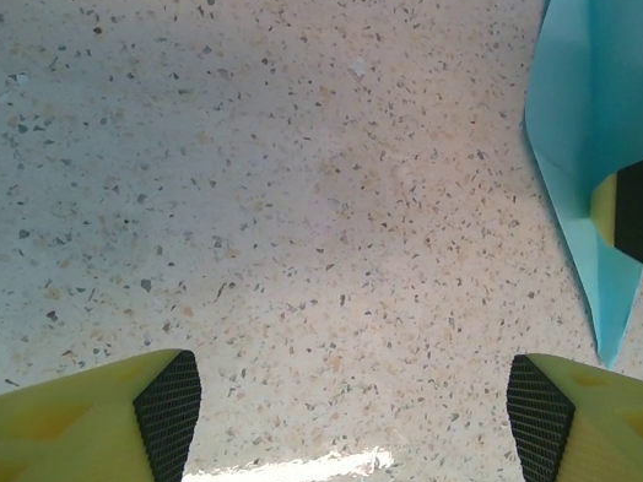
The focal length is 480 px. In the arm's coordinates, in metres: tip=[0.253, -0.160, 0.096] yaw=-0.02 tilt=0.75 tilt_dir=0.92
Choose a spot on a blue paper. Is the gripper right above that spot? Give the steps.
Blue paper: pixel (623, 59)
Going straight down, the gripper lands at: (236, 318)
Gap right in the image ≈ 0.195 m
Gap up in the image ≈ 0.126 m
Image right, in the arm's axes = (cos(yaw), sin(yaw)) = (cos(-0.02), sin(-0.02)) = (1.000, -0.020)
Image up, in the arm's axes = (-sin(yaw), cos(yaw)) = (0.020, 1.000)
Move = gap right × image right + gap up × image up = 0.195 × (1.000, -0.020) + 0.126 × (0.020, 1.000) = (0.198, 0.122) m
Target = tip + move = (0.253, -0.160) + (0.198, 0.122) = (0.451, -0.038) m
Distance to move = √(0.198² + 0.122²) = 0.233 m
Lined up (within 0.02 m)? 0.233 ≥ 0.02, so no
